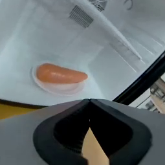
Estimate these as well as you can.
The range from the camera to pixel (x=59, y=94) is 262 millimeters.
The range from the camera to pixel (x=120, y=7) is 276 millimeters.
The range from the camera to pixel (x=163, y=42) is 230 millimeters.
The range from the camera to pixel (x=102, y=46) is 412 millimeters.
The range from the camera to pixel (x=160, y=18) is 226 millimeters.
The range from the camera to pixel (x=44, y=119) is 78 millimeters.
